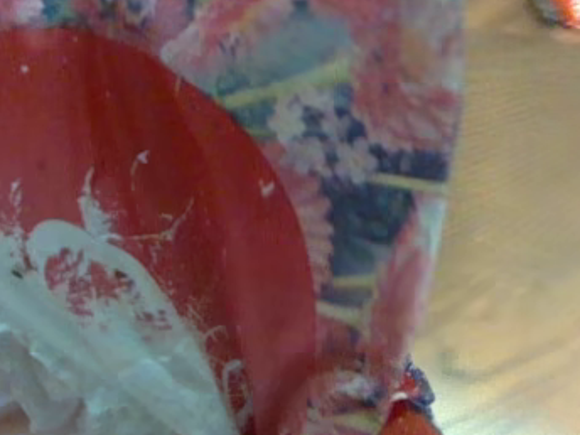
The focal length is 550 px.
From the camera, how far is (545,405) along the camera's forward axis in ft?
1.432

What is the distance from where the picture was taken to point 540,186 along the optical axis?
0.393 metres

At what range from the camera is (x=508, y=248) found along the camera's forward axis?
36.8cm

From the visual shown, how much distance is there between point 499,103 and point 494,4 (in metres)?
0.059

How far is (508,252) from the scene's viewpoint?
1.210 feet

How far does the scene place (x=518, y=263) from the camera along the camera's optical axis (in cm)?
38.0

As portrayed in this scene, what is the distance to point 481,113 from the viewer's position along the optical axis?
12.98 inches

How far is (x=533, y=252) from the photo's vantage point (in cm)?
39.4

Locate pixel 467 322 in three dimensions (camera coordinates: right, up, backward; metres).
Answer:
(0.110, -0.066, -0.342)

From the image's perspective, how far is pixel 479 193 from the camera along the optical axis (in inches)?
13.26

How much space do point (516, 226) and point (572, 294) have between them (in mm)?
123

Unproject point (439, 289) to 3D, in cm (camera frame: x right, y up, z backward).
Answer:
(8.5, -4.1, -31.6)

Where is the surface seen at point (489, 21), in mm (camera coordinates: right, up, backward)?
(119, 117, -328)

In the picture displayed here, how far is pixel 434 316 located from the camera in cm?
31.6
